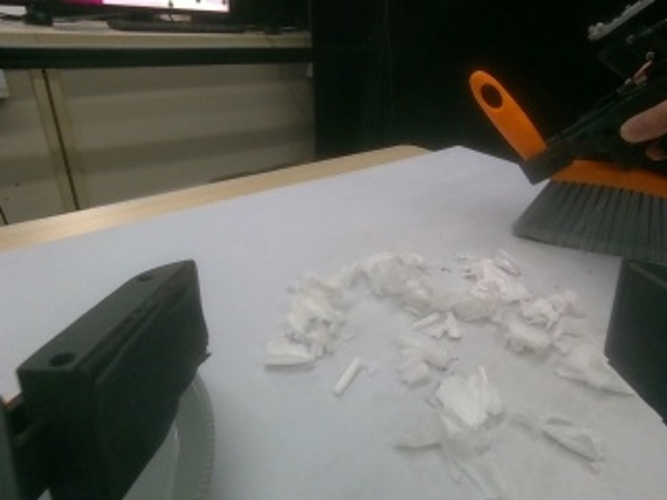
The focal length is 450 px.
### Depth estimate for the brush at (595, 205), please. [centimetres]
48.3

### Depth estimate for the paper scraps at (440, 334), please. [centimetres]
29.0

### Depth estimate for the spot at (224, 211), please. [centimetres]
44.5

### Depth estimate for the spot at (399, 298), please. [centimetres]
32.4

### Depth estimate for the spot at (188, 126), please. [centimetres]
153.8

### Depth estimate for the spot at (605, 276), please. [centimetres]
36.4

